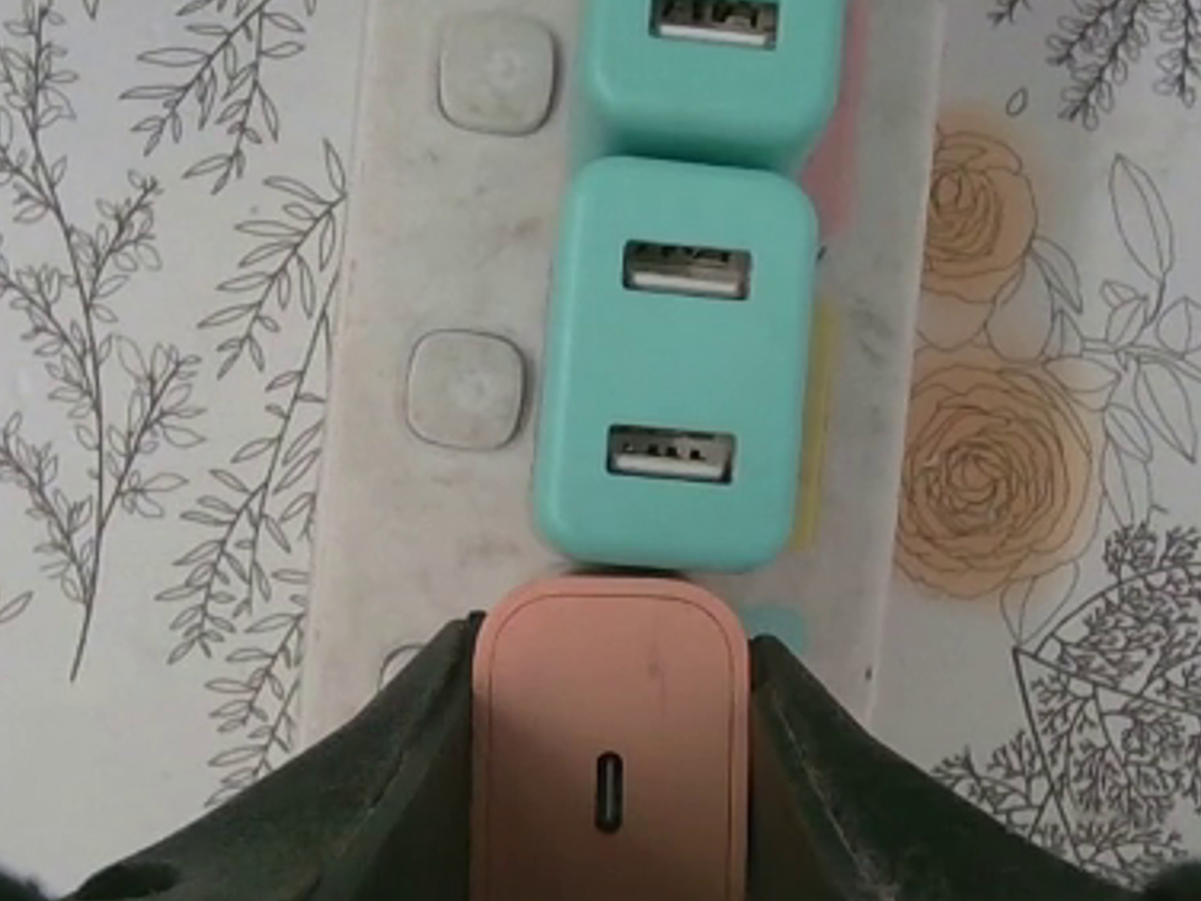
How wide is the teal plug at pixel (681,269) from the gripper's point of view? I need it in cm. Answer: 2.5 centimetres.
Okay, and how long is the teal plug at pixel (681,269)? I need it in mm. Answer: 39 millimetres.
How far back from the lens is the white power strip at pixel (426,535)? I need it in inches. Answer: 6.3 inches.
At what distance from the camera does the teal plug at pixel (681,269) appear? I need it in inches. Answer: 4.8 inches.
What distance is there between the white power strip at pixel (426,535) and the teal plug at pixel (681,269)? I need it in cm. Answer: 5.6 centimetres.
